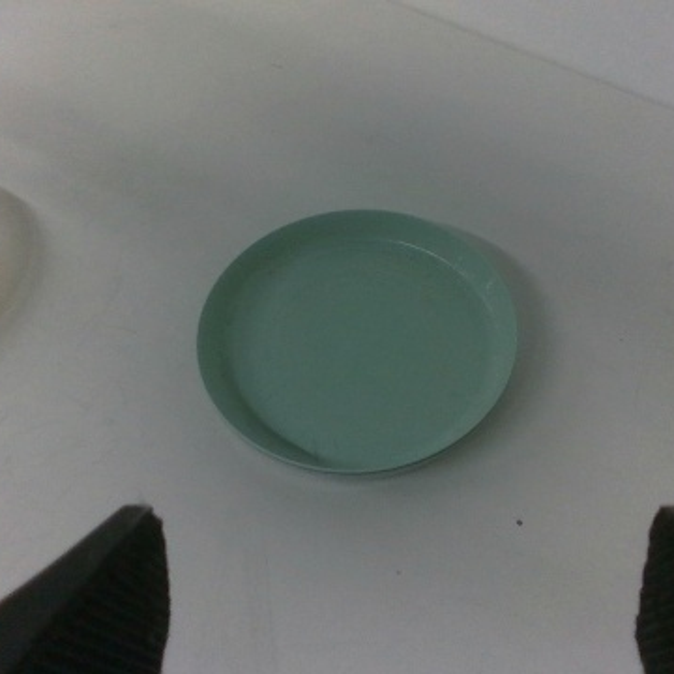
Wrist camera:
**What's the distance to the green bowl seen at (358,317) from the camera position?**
51.8cm

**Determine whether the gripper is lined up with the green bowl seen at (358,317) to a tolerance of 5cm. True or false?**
false

